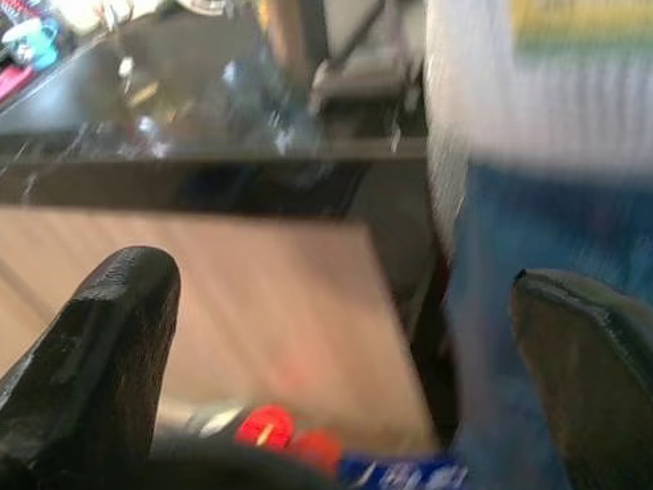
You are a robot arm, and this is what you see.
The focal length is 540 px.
Query: how far away is pixel (78, 23) from the camera in this shot
Use a full sentence.
Result: Pixel (78, 23) lies at roughly 120.8 cm from the camera.
Query: I'm wondering how far pixel (371, 88) is from pixel (374, 289). Use a full sentence.
Result: The 3D distance between pixel (374, 289) and pixel (371, 88) comes to 22.0 cm.
Query: How far into the scene is pixel (374, 289), counting from the camera? Use a full sentence.
Result: Pixel (374, 289) sits 60.1 cm from the camera.
Query: What's the depth of pixel (319, 268) in this frame? Use a full sentence.
Result: Measured from the camera, pixel (319, 268) is 61.2 cm away.
